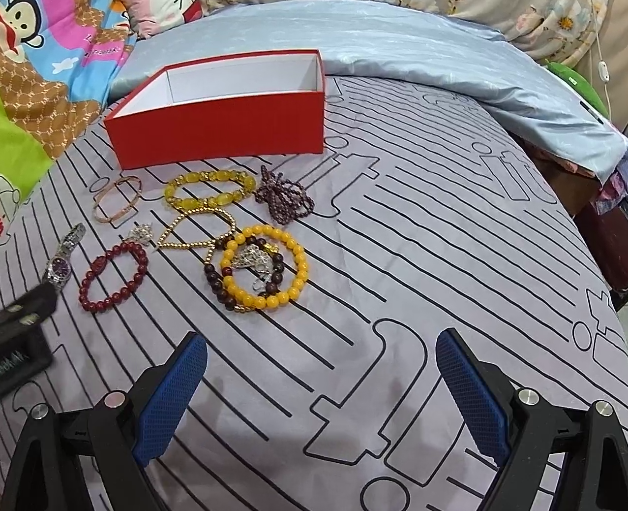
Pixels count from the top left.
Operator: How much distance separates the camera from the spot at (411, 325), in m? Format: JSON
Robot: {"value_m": 0.179}
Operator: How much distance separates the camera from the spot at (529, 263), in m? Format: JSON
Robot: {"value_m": 0.205}
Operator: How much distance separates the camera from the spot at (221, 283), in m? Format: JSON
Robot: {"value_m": 0.193}
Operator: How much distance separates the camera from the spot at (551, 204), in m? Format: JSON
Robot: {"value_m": 0.251}
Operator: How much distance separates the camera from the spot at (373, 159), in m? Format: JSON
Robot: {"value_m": 0.283}
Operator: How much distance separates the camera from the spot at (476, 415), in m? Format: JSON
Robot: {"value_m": 0.073}
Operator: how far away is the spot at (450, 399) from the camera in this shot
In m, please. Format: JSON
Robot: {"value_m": 0.147}
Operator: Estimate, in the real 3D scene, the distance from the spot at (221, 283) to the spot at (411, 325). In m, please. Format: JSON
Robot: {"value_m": 0.125}
